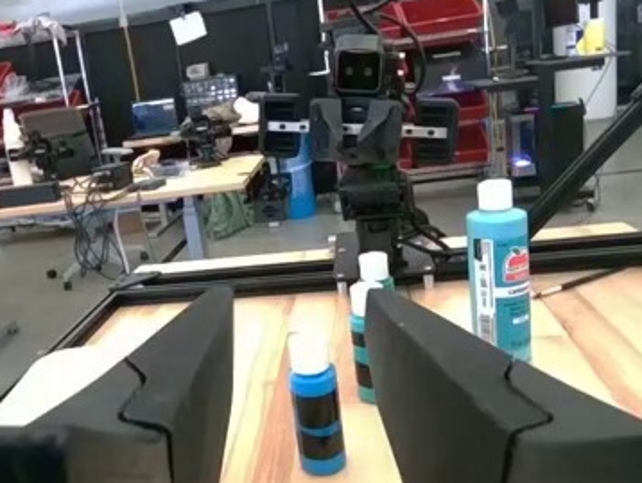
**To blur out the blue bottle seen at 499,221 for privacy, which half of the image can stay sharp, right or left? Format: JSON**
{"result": "left"}

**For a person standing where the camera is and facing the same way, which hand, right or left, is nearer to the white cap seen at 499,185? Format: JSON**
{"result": "right"}

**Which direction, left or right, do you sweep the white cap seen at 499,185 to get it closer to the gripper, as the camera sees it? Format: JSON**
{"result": "left"}

